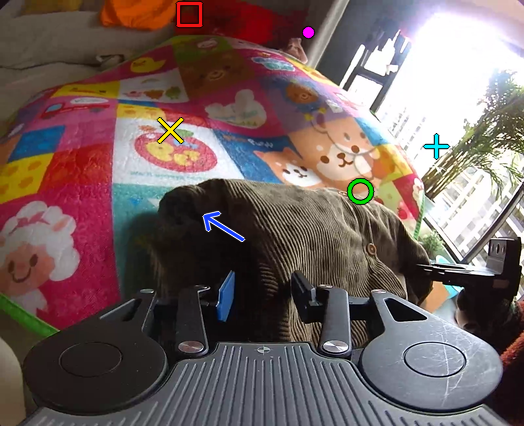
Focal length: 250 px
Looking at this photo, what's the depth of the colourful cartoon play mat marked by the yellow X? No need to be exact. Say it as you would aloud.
thirty-eight centimetres
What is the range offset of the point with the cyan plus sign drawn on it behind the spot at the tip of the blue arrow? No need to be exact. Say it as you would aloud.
one hundred seventy-three centimetres
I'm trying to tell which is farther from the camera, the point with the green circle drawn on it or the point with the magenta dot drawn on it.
the point with the magenta dot drawn on it
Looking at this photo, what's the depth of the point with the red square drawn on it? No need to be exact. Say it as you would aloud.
seventy-nine centimetres
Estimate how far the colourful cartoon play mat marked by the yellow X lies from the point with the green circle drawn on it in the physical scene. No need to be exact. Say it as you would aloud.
forty centimetres
